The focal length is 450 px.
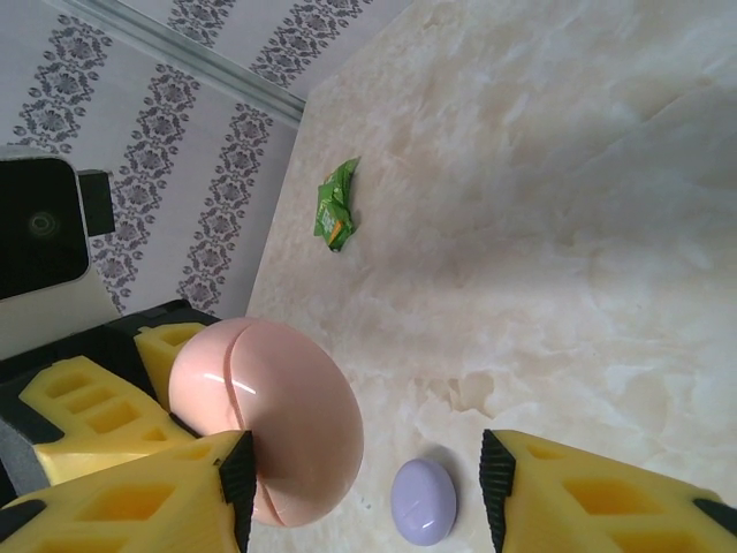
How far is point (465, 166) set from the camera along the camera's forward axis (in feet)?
1.179

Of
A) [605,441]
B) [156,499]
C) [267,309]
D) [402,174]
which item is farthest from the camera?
[267,309]

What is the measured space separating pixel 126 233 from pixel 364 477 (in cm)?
55.2

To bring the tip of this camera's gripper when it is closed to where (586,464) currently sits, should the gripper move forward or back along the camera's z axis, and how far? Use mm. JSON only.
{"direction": "back", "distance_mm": 20}

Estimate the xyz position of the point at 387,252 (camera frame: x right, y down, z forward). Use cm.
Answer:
(1.7, -2.6, 42.1)

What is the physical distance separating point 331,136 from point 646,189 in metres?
0.480

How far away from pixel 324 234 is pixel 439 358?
237 mm

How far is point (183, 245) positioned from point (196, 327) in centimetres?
63.8

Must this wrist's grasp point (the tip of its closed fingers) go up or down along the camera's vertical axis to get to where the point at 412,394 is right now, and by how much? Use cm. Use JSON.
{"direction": "down", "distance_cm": 4.8}

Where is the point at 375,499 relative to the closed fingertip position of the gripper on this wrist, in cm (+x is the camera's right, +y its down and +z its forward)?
(0.5, 12.6, 24.0)

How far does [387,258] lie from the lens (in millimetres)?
418

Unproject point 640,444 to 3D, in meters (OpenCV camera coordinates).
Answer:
(0.120, 0.072, 0.197)

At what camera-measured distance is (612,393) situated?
21.4cm

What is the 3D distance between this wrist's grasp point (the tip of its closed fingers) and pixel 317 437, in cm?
1.2

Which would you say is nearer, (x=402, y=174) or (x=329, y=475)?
(x=329, y=475)

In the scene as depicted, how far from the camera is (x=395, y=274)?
399 mm

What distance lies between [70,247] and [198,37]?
0.690 meters

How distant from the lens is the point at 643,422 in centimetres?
19.9

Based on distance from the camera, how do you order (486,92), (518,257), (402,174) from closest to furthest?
(518,257) → (486,92) → (402,174)

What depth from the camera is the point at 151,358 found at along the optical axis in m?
0.142

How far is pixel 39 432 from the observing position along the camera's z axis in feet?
0.334

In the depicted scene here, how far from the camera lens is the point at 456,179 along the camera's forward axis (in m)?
0.365

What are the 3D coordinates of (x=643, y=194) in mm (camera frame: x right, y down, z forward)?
(140, -45, 230)

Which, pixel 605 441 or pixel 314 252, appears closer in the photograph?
pixel 605 441

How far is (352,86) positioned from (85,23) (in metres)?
0.419

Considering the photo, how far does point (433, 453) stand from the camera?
0.984 feet

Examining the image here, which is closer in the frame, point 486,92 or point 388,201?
point 486,92
